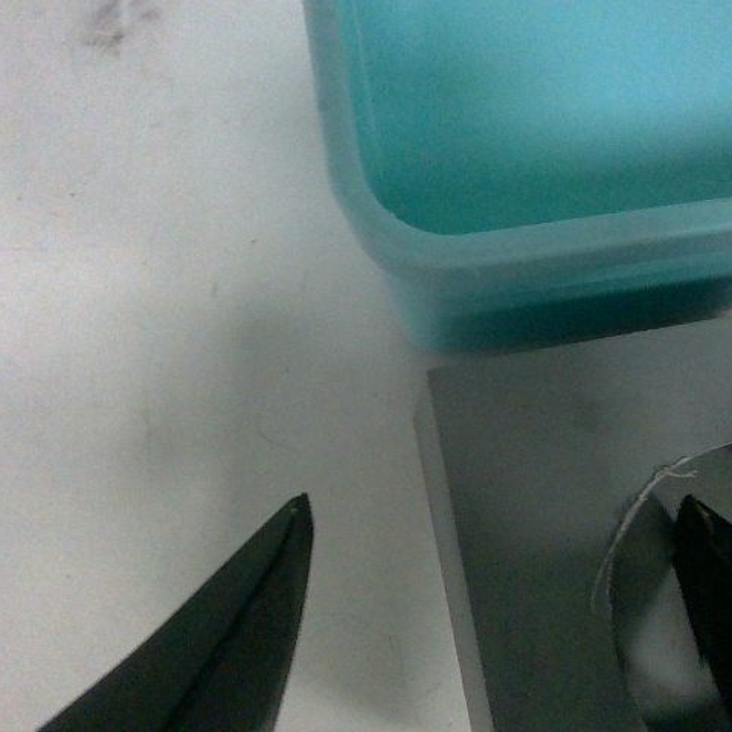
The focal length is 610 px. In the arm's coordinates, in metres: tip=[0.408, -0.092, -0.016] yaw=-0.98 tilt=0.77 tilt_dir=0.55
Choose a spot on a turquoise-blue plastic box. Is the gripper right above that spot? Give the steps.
Turquoise-blue plastic box: at (558, 168)
Where the gripper would land: (478, 502)
Gap right in the picture ≈ 0.033 m
Gap up in the picture ≈ 0.099 m
Picture right, in the arm's axes = (cos(yaw), sin(yaw)) = (cos(-0.98), sin(-0.98)) = (0.557, -0.830)
Picture up, in the arm's axes = (-sin(yaw), cos(yaw)) = (0.830, 0.557)
Move = gap right × picture right + gap up × picture up = 0.033 × (0.557, -0.830) + 0.099 × (0.830, 0.557) = (0.101, 0.028) m
Goal = tip + move = (0.408, -0.092) + (0.101, 0.028) = (0.509, -0.064) m
Length of the move = √(0.101² + 0.028²) = 0.105 m
Lined up (within 0.02 m)? 0.105 ≥ 0.02, so no
